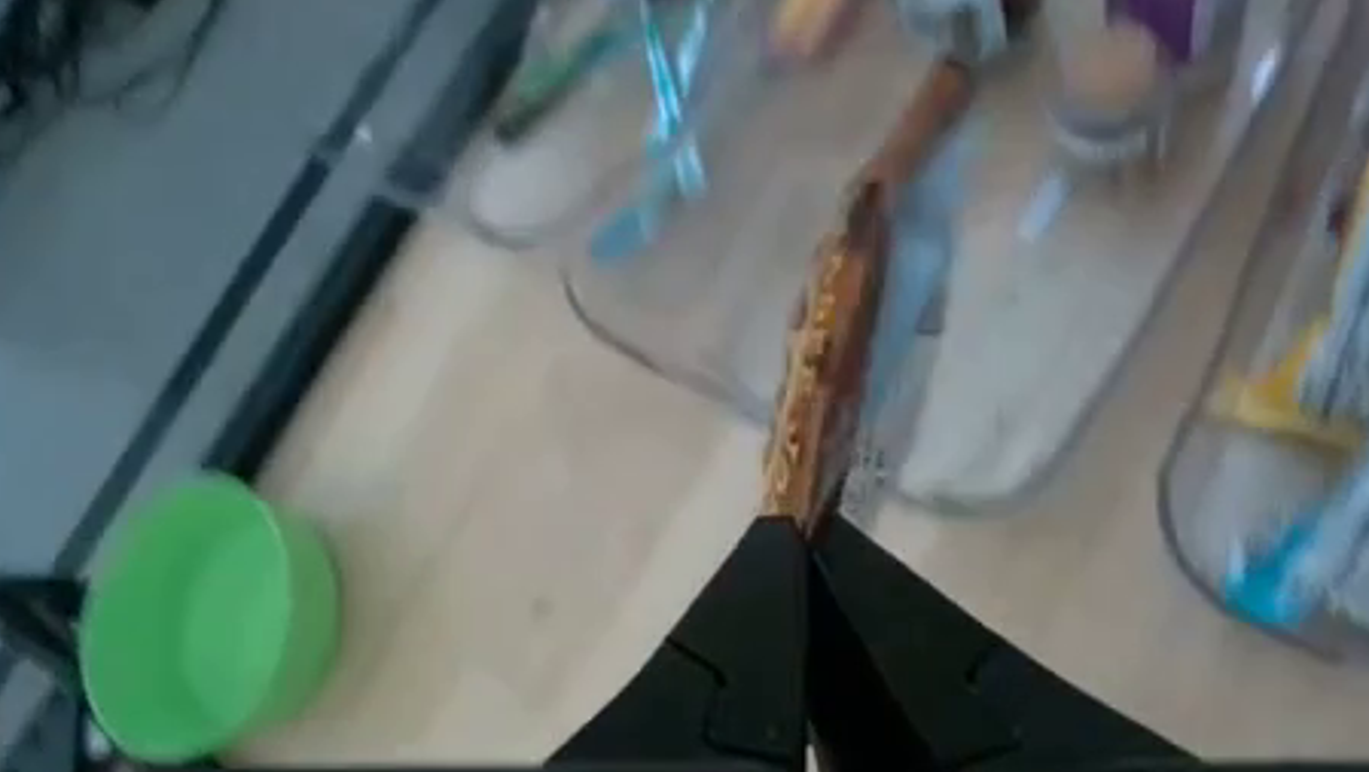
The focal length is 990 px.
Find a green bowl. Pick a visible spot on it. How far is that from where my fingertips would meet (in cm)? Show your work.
Where the fingertips would meet: pixel (788, 548), depth ≈ 11.0 cm
Green bowl: pixel (211, 605), depth ≈ 46.0 cm
Forward = object depth - fingertip depth = 46.0 - 11.0 = 35.0 cm
Right of the fingertips ≈ -23.7 cm
Down from the fingertips ≈ 8.9 cm
Total distance = √(forward² + right² + down²) = √(35.0² + (-23.7)² + 8.9²) = 43.2 cm
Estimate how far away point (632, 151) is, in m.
0.445
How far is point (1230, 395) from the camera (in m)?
0.325
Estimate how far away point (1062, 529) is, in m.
0.337
